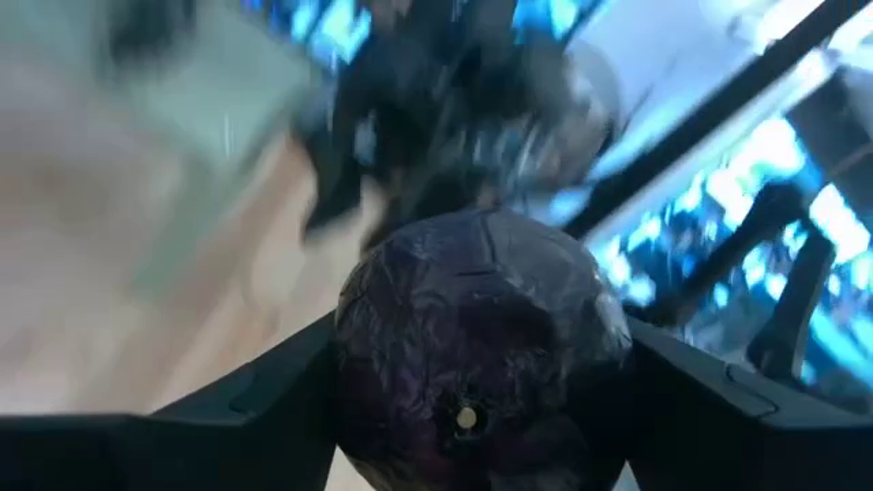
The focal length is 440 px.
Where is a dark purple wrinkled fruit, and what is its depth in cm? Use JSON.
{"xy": [483, 340], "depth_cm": 7.5}
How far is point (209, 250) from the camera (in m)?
0.363
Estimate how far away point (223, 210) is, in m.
0.403
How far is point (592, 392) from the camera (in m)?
0.076
